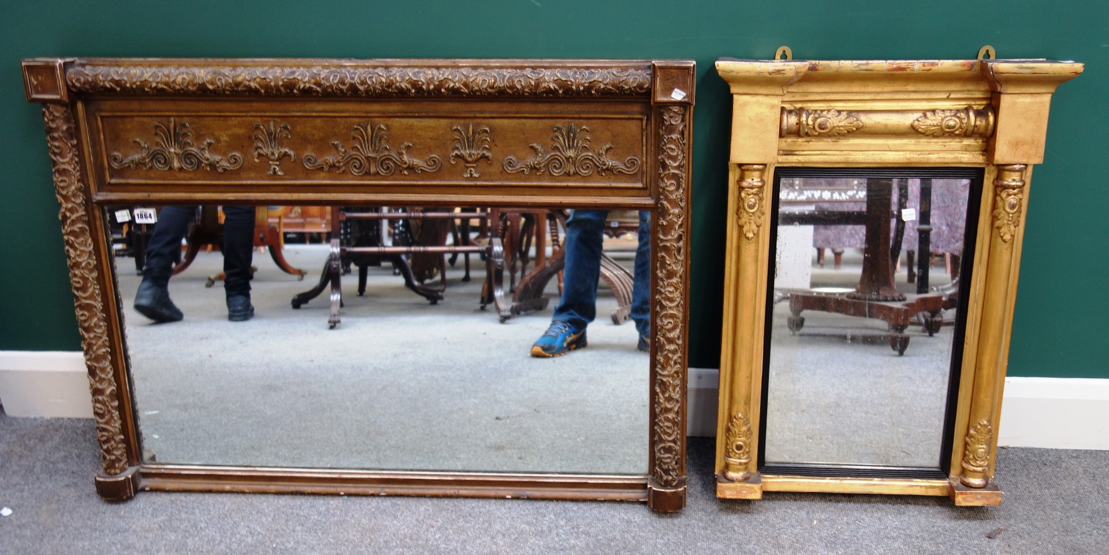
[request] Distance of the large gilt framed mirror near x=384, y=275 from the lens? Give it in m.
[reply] The large gilt framed mirror near x=384, y=275 sits about 1.315 m away.
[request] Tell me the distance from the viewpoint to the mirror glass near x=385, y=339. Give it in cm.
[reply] It's 133.5 cm away.
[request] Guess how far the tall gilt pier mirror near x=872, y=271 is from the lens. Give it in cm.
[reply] Around 123.3 cm.
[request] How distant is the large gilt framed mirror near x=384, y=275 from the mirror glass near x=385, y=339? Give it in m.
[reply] Close to 0.116 m.
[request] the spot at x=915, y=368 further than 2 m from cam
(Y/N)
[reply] N
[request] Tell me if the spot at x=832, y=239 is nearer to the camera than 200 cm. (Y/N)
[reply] Y
